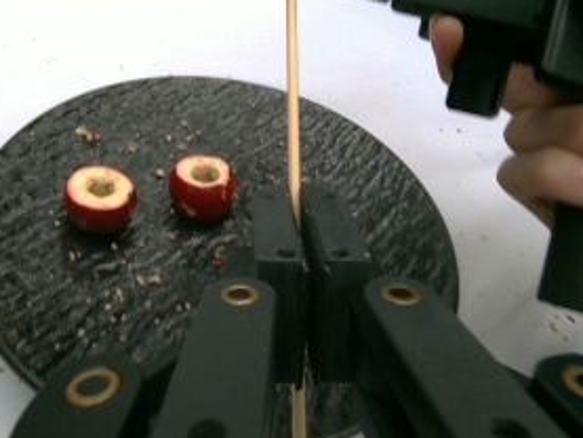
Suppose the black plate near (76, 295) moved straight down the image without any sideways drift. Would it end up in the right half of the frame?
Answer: no
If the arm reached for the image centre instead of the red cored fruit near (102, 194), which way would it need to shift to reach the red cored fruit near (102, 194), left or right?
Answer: left
